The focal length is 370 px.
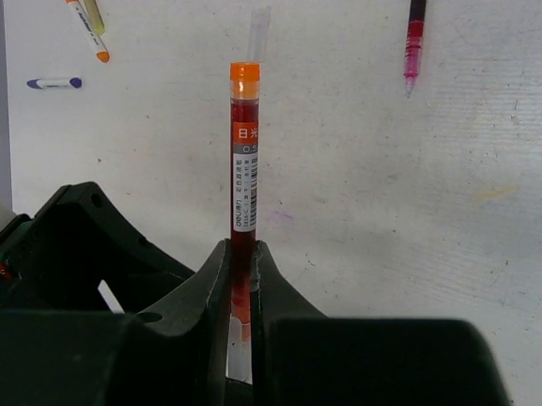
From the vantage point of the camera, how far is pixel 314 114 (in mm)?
293

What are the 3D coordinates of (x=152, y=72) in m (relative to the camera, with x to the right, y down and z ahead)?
(-0.125, -0.137, 0.386)

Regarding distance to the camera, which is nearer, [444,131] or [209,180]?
[444,131]

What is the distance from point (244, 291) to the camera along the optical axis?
14.6 centimetres

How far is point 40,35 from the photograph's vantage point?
498 mm

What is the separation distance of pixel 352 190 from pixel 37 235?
20.9 centimetres

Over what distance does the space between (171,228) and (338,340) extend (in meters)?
0.380

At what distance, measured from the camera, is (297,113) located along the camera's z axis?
0.301 metres

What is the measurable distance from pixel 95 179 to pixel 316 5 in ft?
1.111

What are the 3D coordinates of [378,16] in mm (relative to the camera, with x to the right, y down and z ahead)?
(75, -130, 259)

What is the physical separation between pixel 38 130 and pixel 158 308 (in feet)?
1.852

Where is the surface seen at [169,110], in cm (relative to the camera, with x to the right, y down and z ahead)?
(-10.5, -9.6, 37.9)

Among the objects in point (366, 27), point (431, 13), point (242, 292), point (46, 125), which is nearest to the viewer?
point (242, 292)

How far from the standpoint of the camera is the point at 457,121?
239mm

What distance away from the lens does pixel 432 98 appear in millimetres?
246

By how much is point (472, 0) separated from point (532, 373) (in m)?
0.233

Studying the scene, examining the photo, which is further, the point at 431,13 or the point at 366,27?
the point at 366,27

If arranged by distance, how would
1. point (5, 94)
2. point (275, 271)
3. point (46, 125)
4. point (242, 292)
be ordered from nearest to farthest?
point (275, 271) → point (242, 292) → point (46, 125) → point (5, 94)

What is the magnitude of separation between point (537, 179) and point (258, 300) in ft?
0.688

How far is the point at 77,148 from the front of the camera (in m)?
0.479

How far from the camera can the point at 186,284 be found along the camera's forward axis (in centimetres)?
10.0

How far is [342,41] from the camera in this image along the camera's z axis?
0.275 m

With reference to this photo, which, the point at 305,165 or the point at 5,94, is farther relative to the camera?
the point at 5,94
